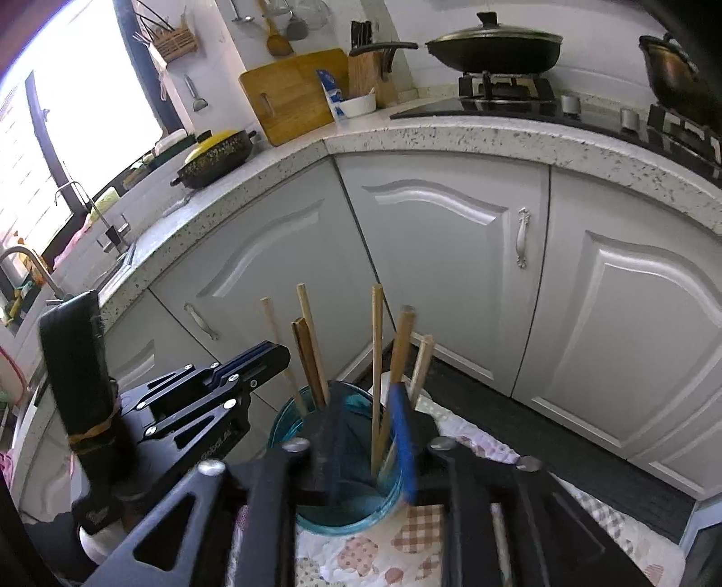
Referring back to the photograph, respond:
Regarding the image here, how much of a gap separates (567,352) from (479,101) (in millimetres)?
530

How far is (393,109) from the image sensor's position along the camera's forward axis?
580 millimetres

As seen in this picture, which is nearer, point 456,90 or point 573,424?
point 573,424

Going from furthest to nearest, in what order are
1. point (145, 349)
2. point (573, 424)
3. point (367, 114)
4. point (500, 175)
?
1. point (367, 114)
2. point (573, 424)
3. point (145, 349)
4. point (500, 175)

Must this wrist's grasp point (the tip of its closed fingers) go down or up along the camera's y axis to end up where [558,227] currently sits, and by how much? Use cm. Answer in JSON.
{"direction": "up", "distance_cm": 16.8}

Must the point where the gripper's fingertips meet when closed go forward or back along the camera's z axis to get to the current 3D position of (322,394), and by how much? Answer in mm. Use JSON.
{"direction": "forward", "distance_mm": 91}

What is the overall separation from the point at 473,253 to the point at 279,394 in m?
0.591

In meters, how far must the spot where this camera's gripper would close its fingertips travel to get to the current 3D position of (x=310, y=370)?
0.092

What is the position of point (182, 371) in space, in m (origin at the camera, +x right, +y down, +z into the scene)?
(-0.133, 0.037, 0.170)

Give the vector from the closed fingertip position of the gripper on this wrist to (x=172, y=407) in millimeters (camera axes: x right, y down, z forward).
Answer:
(-128, 21, 16)

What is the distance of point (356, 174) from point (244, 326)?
404 millimetres

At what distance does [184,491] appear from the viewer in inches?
2.14

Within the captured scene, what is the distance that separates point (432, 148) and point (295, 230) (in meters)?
0.335

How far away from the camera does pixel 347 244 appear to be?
683mm

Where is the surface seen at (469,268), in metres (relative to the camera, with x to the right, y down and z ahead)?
(0.205, -0.101, 0.507)

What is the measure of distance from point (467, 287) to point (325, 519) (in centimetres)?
50.0

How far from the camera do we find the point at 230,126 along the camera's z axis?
730mm

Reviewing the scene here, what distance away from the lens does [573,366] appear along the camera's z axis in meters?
0.449

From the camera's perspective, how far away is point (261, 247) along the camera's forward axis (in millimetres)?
523

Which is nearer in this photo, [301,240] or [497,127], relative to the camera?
[497,127]

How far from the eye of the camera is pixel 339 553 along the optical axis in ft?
0.758

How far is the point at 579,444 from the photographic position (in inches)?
21.95

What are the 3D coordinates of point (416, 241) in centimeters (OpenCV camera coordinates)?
(11.0, -16.8, 56.8)

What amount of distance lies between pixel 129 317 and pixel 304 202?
0.425m

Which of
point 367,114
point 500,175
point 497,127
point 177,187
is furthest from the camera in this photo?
point 177,187

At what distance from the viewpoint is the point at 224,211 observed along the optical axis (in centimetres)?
41.7

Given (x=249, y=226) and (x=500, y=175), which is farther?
(x=249, y=226)
